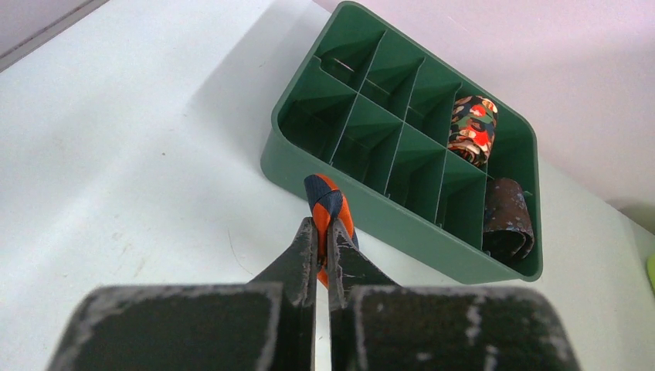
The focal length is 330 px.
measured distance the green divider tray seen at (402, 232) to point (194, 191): 20 centimeters.
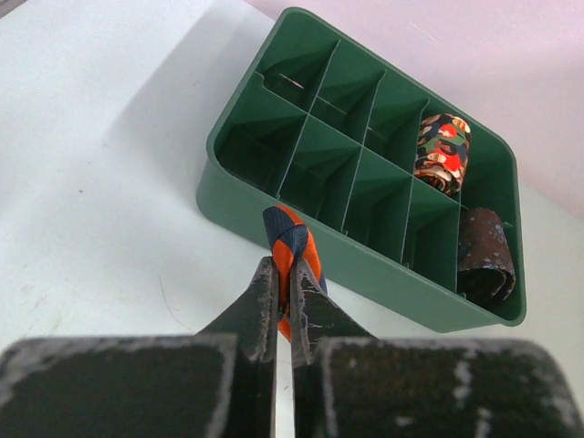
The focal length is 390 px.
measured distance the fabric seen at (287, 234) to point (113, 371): 11 centimeters.
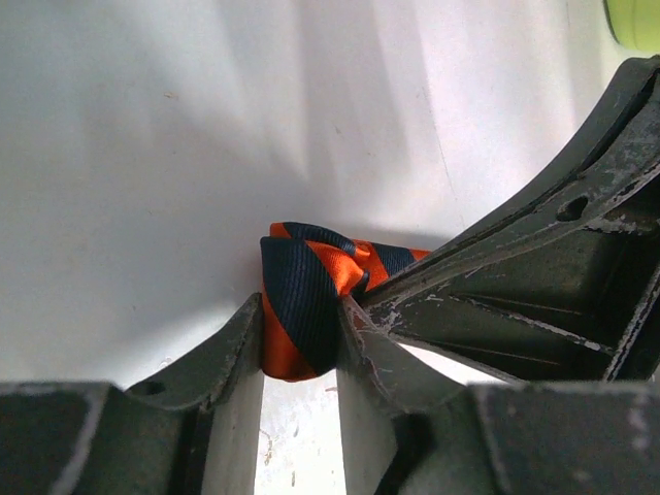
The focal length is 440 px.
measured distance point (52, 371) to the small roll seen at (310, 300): 7 centimeters.
